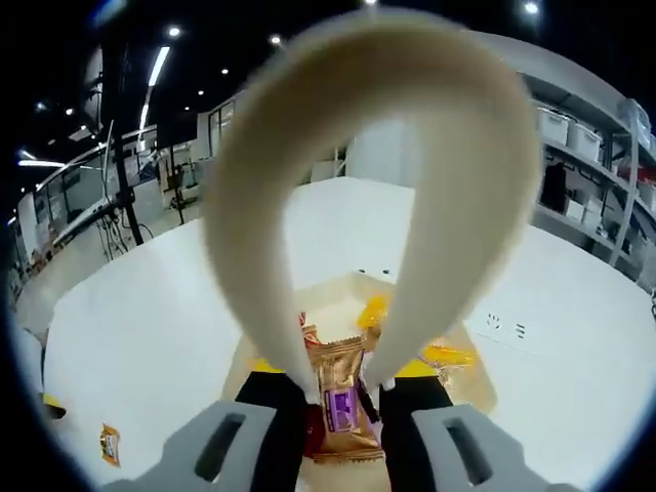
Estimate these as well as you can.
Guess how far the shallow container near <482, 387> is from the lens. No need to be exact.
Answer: approximately 12 centimeters
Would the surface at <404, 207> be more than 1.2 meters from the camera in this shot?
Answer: no
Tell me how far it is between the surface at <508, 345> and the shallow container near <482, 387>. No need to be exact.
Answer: approximately 11 centimeters
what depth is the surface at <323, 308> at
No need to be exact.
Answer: approximately 23 centimeters
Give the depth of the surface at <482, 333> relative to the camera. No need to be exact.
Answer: approximately 20 centimeters
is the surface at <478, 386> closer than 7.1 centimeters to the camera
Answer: no
